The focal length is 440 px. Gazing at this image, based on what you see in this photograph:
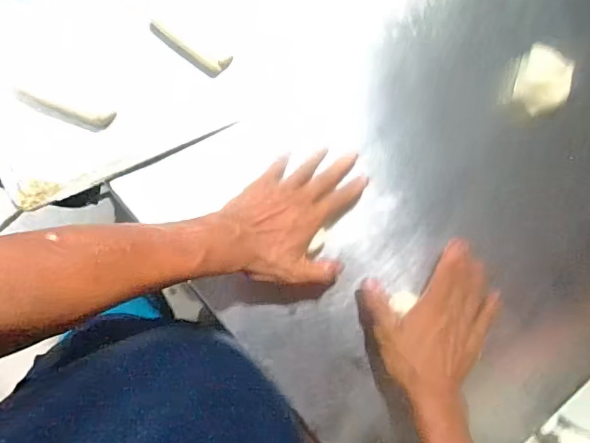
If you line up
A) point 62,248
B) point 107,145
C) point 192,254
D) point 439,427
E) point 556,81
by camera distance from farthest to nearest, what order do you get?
1. point 556,81
2. point 107,145
3. point 439,427
4. point 192,254
5. point 62,248

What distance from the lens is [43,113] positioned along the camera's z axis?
44.2 cm

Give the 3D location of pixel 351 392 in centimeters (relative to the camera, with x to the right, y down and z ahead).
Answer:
(6.2, 18.8, 48.5)

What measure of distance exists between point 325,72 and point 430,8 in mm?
148

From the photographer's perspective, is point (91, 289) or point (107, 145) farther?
point (107, 145)

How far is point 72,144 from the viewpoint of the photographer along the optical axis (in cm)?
44.5

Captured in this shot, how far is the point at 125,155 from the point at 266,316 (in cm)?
22.9

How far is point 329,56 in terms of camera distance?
50.5 centimetres

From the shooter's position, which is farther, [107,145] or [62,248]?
[107,145]

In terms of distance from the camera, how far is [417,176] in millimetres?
515

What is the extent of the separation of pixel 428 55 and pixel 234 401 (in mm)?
432

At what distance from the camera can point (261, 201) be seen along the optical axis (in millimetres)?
422

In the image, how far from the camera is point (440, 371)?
0.430 meters

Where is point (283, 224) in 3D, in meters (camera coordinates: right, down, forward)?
(-0.011, 0.003, 0.420)

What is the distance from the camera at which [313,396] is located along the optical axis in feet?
1.568

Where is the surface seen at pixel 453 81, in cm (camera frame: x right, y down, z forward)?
(18.7, -16.6, 52.3)

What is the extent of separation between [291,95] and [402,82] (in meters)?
0.133

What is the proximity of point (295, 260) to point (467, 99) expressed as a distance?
0.291 m

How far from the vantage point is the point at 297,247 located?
425 millimetres

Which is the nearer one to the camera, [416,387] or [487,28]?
[416,387]

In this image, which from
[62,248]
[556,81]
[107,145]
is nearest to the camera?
[62,248]

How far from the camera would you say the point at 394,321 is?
44.6cm

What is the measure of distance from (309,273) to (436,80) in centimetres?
28.0
